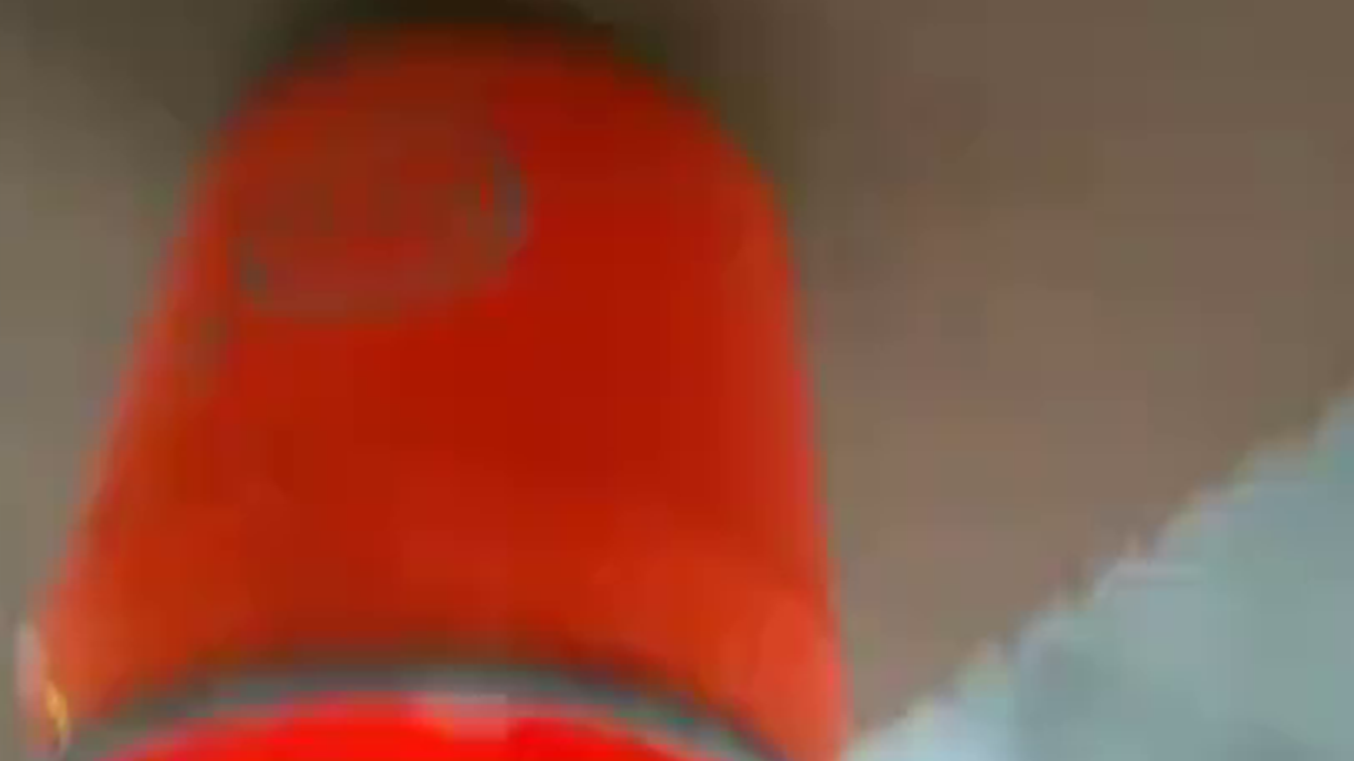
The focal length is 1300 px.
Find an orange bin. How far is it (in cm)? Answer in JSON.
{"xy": [441, 595], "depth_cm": 21.3}
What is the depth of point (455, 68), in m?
0.31
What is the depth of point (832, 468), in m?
0.47
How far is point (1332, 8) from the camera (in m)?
0.35
